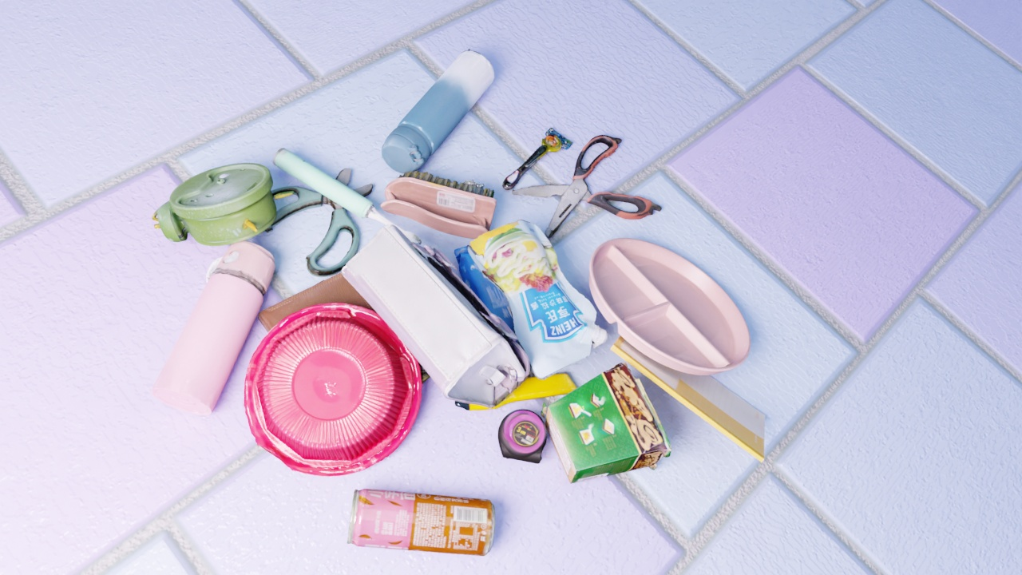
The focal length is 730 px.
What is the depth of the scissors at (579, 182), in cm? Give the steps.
Edge pixels: (523, 195), (617, 137)
Actual span across the line of sight ≈ 15.8 cm
Apparent span = √((617 - 523)² + (195 - 137)²) = 110 px
Depth = focal length · actual span / apparent span = 730 · 15.8 / 110 = 104.9 cm
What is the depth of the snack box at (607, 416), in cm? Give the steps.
Edge pixels: (609, 369), (652, 467)
Actual span across the line of sight ≈ 12.2 cm
Apparent span = √((652 - 609)² + (467 - 369)²) = 107 px
Depth = focal length · actual span / apparent span = 730 · 12.2 / 107 = 83.2 cm
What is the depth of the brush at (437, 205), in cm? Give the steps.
Edge pixels: (385, 189), (493, 216)
Actual span across the line of sight ≈ 14.6 cm
Apparent span = √((493 - 385)² + (216 - 189)²) = 111 px
Depth = focal length · actual span / apparent span = 730 · 14.6 / 111 = 96.0 cm
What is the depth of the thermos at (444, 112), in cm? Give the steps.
Edge pixels: (485, 57), (390, 167)
Actual span across the line of sight ≈ 20.6 cm
Apparent span = √((485 - 390)² + (167 - 57)²) = 145 px
Depth = focal length · actual span / apparent span = 730 · 20.6 / 145 = 103.7 cm
